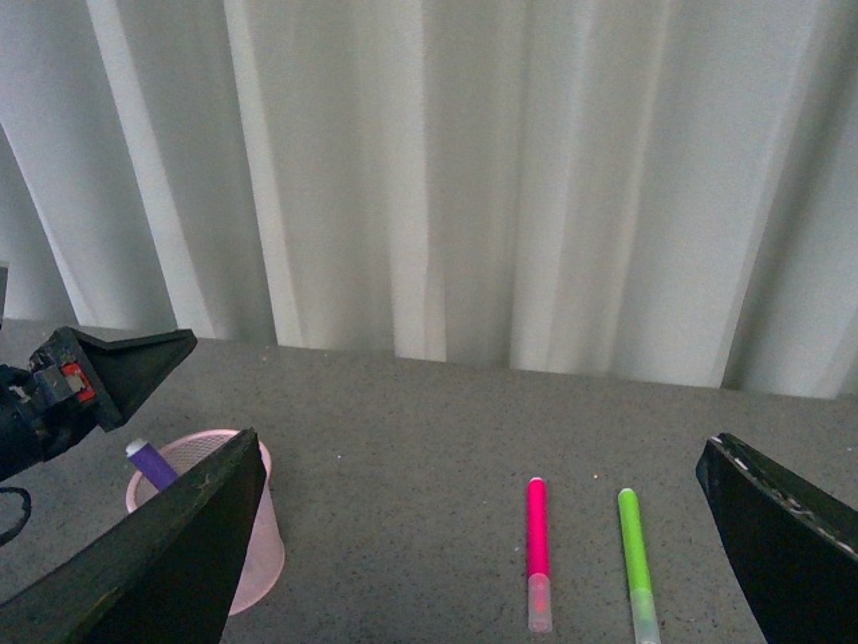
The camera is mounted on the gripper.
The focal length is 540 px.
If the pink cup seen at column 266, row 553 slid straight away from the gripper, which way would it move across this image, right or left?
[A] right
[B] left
B
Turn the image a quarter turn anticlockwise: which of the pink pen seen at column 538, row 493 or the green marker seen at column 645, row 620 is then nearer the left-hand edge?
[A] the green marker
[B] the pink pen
B
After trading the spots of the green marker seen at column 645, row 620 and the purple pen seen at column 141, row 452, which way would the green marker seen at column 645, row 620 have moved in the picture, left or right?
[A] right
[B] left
B
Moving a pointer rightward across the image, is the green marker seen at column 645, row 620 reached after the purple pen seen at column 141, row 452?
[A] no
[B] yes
B
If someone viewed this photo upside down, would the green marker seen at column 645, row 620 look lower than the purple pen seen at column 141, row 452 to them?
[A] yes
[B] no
B
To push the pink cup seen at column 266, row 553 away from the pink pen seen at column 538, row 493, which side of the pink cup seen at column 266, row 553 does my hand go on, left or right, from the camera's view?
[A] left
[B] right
B
